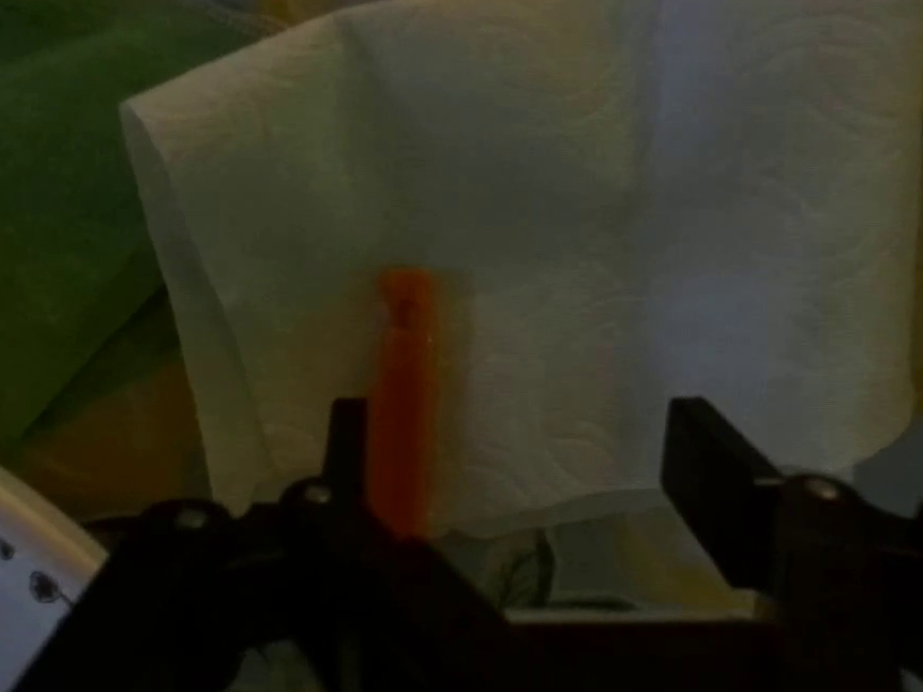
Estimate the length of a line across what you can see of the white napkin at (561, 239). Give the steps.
Actual span ≈ 17.6 cm
Endpoints: (173, 310), (919, 175)
Span in the image = √((919 − 173)² + (310 − 175)²) = 758 px
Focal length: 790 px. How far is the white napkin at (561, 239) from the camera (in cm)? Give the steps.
Depth = focal length × actual span / span in the image = 790 × 17.6 / 758 = 18.3 cm
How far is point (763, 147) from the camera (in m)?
0.181
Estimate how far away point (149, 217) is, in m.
0.175
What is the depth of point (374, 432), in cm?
18.9
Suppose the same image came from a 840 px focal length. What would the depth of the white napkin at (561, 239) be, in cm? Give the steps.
Depth = focal length × actual span / span in the image = 840 × 17.6 / 758 = 19.5 cm
